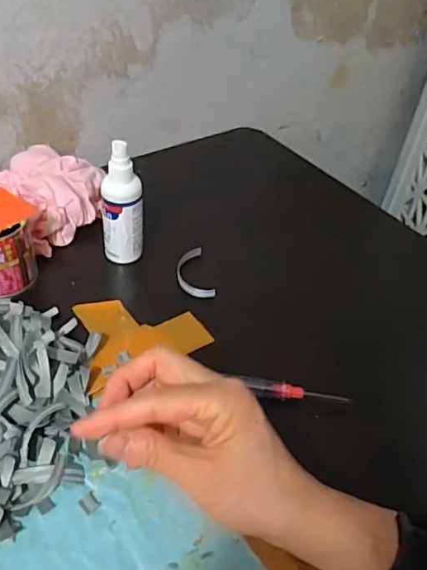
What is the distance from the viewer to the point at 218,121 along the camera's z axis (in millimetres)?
765

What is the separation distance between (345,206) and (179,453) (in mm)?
472

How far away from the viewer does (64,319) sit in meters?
0.483

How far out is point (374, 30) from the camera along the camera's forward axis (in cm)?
85.9

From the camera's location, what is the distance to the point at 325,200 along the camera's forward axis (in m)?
0.687

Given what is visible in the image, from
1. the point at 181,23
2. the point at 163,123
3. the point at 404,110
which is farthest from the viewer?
the point at 404,110

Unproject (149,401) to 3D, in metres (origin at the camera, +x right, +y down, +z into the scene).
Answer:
(-0.034, 0.062, 0.283)

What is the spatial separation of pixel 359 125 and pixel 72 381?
78.1 centimetres

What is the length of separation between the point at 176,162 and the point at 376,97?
481 millimetres

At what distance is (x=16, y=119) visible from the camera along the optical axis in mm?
578

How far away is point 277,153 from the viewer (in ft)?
2.433

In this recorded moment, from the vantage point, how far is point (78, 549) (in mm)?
345

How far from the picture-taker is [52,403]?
0.399 meters

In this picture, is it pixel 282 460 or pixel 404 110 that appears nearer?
pixel 282 460

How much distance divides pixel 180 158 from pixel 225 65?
0.479 feet

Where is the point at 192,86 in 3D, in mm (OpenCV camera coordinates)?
(-29, -266, 702)

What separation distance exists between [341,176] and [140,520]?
81.1 cm

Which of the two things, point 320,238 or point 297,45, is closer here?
point 320,238

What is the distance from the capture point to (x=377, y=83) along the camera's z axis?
0.943 m

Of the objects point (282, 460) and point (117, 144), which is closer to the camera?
point (282, 460)

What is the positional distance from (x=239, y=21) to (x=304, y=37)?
132 mm

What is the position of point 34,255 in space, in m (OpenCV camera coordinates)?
(-0.176, -0.029, 0.511)

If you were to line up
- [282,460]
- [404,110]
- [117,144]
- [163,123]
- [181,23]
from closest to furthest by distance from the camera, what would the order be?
[282,460], [117,144], [181,23], [163,123], [404,110]
